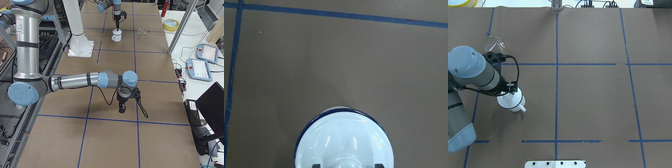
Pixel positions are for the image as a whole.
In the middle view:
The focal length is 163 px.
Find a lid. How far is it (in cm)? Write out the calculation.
Pixel: (344, 140)
Edges: (298, 137), (388, 137)
Apparent size = 388 - 298 = 90 px
Actual size ~ 9.6 cm
Depth = focal length * actual size / apparent size = 163 * 9.6 / 90 = 17.4 cm
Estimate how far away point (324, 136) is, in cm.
16.8
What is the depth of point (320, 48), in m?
0.285
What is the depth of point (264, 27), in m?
0.283
